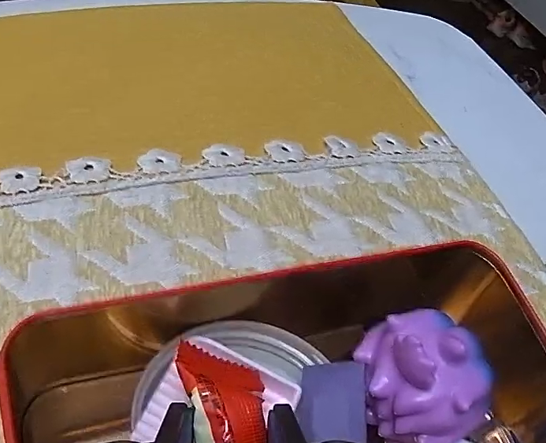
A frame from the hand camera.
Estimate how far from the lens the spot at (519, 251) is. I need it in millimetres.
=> about 320 millimetres
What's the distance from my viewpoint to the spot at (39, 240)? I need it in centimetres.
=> about 25.3 centimetres
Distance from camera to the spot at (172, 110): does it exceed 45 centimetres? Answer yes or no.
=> no
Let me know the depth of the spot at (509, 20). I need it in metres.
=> about 2.291 metres
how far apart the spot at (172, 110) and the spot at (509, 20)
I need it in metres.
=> about 2.379 metres
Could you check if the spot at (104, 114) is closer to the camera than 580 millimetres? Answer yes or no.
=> yes
